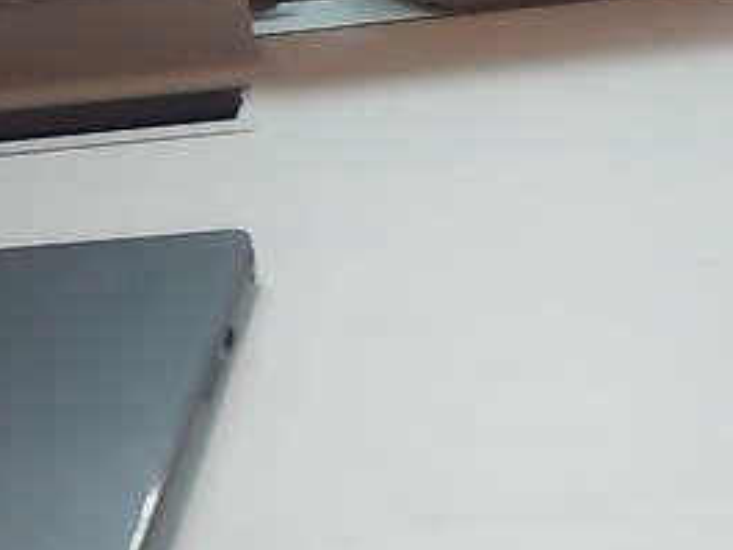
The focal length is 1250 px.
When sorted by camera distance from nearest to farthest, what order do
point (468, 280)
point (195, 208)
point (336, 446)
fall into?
point (336, 446)
point (468, 280)
point (195, 208)

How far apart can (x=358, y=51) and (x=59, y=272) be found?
29.8 cm

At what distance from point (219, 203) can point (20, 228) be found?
3.43 inches

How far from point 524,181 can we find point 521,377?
0.154 metres

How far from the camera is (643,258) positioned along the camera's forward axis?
1.526ft

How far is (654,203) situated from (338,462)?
0.641ft

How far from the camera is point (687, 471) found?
350 millimetres

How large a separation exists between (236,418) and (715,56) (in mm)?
356

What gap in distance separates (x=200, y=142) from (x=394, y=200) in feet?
0.441

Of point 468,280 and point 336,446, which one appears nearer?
point 336,446

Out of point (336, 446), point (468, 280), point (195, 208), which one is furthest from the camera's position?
point (195, 208)

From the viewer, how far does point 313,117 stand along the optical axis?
644 millimetres

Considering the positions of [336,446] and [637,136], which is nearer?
[336,446]

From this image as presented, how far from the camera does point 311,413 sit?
0.407 m

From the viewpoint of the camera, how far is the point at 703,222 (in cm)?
48.3

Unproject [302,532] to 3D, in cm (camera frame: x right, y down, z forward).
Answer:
(-1.8, 7.3, 35.4)

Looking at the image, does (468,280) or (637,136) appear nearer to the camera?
(468,280)

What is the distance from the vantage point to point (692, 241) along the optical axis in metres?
0.470

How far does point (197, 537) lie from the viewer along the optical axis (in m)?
0.360

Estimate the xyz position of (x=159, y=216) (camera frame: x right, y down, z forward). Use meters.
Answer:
(-0.090, -0.025, 0.563)

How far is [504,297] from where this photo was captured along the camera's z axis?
45.5cm

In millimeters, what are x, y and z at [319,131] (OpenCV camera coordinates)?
(-22, -70, 624)

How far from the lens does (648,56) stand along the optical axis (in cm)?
65.5
